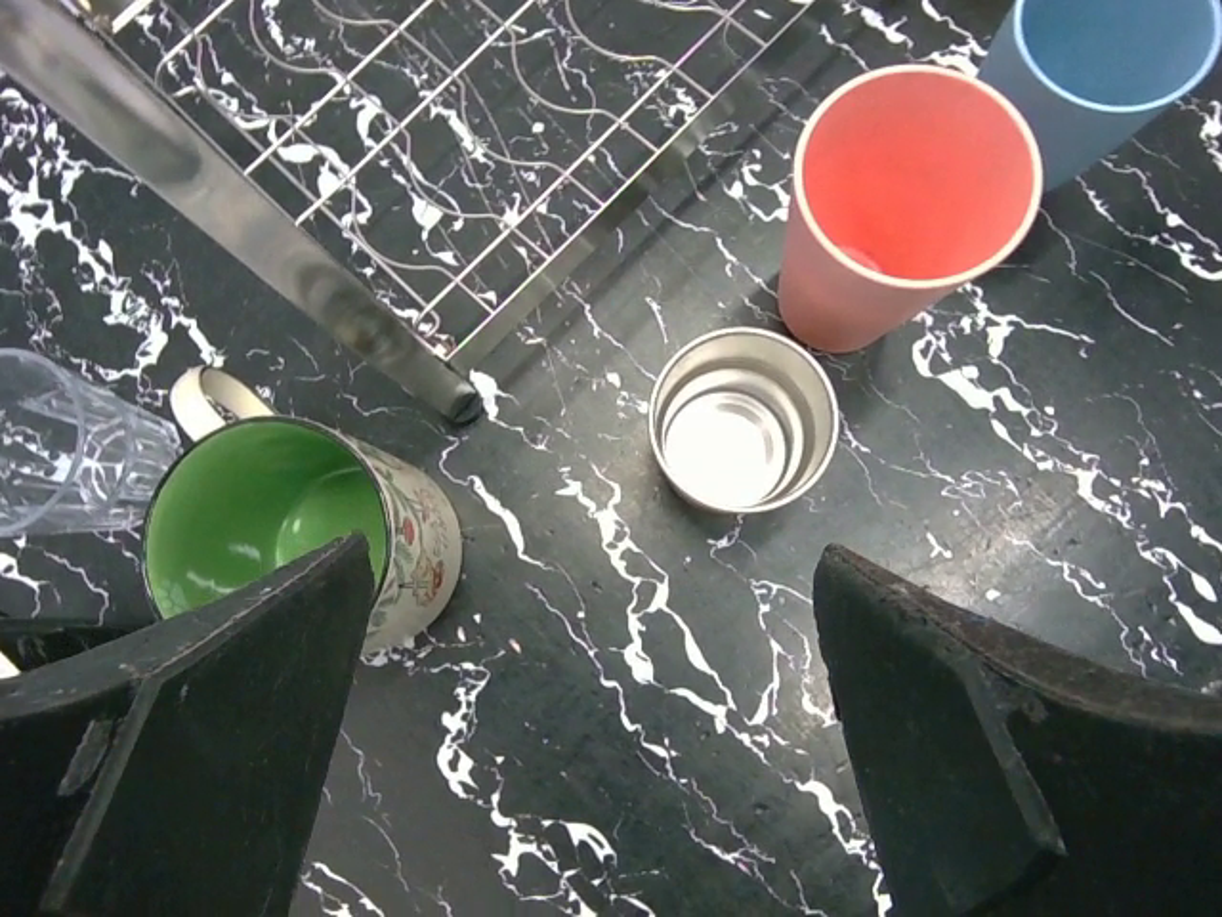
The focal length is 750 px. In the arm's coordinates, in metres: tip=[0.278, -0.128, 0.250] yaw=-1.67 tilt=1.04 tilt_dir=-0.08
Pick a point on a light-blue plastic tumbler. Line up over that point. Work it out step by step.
Light-blue plastic tumbler: at (1089, 67)
Spot straight below the gripper: (618, 577)
Offset right in the picture: about 0.219 m
Offset up in the picture: about 0.230 m
Picture right, in the arm's axes = (cos(yaw), sin(yaw)) = (cos(-1.67), sin(-1.67)) = (-0.099, -0.995)
Picture up, in the arm's axes = (-sin(yaw), cos(yaw)) = (0.995, -0.099)
Move = offset right * picture right + offset up * picture up = 0.219 * (-0.099, -0.995) + 0.230 * (0.995, -0.099) = (0.207, -0.241) m
New position = tip + move = (0.278, -0.128) + (0.207, -0.241) = (0.485, -0.369) m
Distance to move = sqrt(0.207^2 + (-0.241)^2) = 0.318 m
Lined up already (within 0.02 m)? 0.318 >= 0.02, so no
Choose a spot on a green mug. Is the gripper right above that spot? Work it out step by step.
Green mug: at (270, 486)
Spot straight below the gripper: (618, 577)
Offset right in the picture: about -0.164 m
Offset up in the picture: about 0.041 m
Picture right, in the arm's axes = (cos(yaw), sin(yaw)) = (cos(-1.67), sin(-1.67)) = (-0.099, -0.995)
Picture up, in the arm's axes = (-sin(yaw), cos(yaw)) = (0.995, -0.099)
Move = offset right * picture right + offset up * picture up = -0.164 * (-0.099, -0.995) + 0.041 * (0.995, -0.099) = (0.057, 0.159) m
New position = tip + move = (0.278, -0.128) + (0.057, 0.159) = (0.335, 0.031) m
Distance to move = sqrt(0.057^2 + 0.159^2) = 0.169 m
Lined up (within 0.02 m)? 0.169 >= 0.02, so no
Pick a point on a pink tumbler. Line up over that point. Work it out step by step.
Pink tumbler: at (919, 172)
Spot straight below the gripper: (618, 577)
Offset right in the picture: about 0.130 m
Offset up in the picture: about 0.166 m
Picture right, in the arm's axes = (cos(yaw), sin(yaw)) = (cos(-1.67), sin(-1.67)) = (-0.099, -0.995)
Picture up, in the arm's axes = (-sin(yaw), cos(yaw)) = (0.995, -0.099)
Move = offset right * picture right + offset up * picture up = 0.130 * (-0.099, -0.995) + 0.166 * (0.995, -0.099) = (0.152, -0.146) m
New position = tip + move = (0.278, -0.128) + (0.152, -0.146) = (0.430, -0.274) m
Distance to move = sqrt(0.152^2 + (-0.146)^2) = 0.211 m
Lined up already (within 0.02 m)? 0.211 >= 0.02, so no
